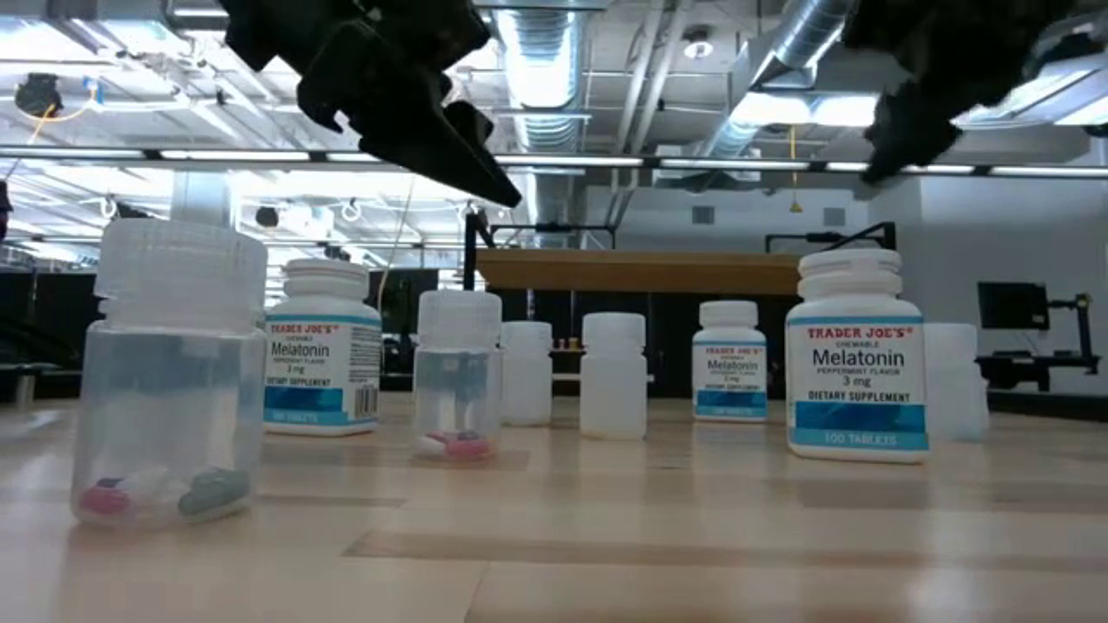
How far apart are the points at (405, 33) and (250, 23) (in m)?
0.113
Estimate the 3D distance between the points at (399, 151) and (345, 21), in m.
0.073
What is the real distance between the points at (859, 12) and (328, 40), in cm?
33.5
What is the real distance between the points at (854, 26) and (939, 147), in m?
0.101
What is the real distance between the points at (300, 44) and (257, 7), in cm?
4.1
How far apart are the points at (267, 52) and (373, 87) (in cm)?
14.3
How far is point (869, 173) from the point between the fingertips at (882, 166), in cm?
1.8
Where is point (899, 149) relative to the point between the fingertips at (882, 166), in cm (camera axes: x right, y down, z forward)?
-0.2, -0.5, -2.1
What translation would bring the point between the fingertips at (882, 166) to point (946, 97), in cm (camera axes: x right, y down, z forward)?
2.0, -3.2, -2.8
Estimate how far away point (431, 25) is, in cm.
34.6
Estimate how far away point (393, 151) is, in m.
0.333
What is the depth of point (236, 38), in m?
0.371
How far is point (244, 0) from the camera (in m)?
0.387
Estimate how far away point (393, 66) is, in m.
0.317
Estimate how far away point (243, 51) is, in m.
0.380
